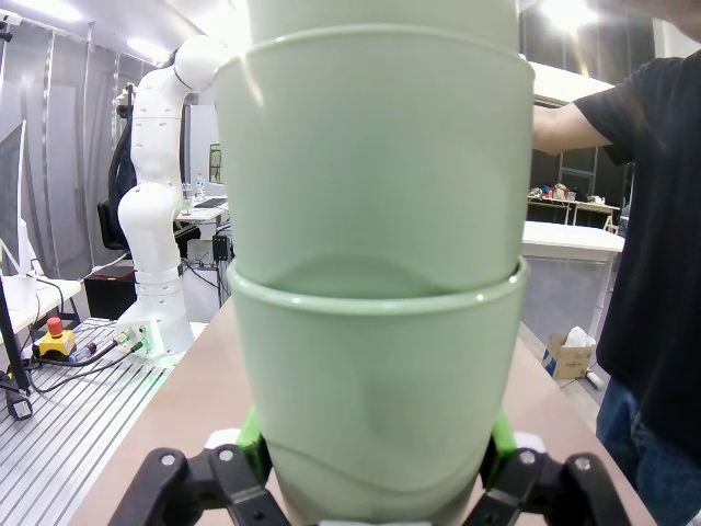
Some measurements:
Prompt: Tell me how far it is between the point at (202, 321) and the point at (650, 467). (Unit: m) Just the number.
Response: 2.578

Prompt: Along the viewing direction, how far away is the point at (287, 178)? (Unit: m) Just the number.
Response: 0.066

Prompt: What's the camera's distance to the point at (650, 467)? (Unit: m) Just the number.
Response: 0.445

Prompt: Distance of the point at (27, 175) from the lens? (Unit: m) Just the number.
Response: 2.417

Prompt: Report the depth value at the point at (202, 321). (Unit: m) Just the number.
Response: 2.552

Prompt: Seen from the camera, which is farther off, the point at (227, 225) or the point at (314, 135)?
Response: point at (227, 225)

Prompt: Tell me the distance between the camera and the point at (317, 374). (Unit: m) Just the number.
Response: 0.075

